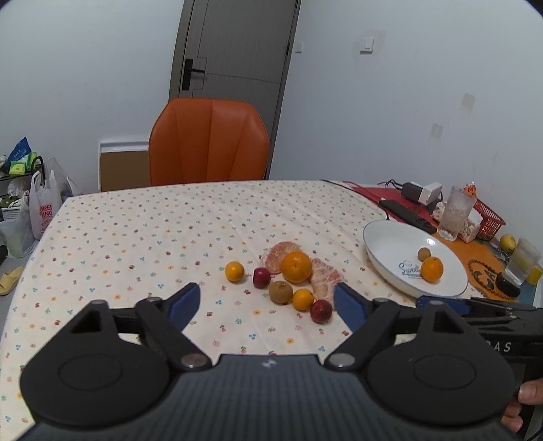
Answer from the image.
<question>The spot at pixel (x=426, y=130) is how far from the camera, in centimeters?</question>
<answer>84.9 cm</answer>
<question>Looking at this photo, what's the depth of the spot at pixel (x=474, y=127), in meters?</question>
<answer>0.645 m</answer>
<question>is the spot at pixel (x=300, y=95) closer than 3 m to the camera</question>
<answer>yep</answer>
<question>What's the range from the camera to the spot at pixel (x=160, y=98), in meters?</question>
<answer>1.473 m</answer>
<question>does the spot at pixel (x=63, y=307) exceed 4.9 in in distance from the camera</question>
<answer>yep</answer>
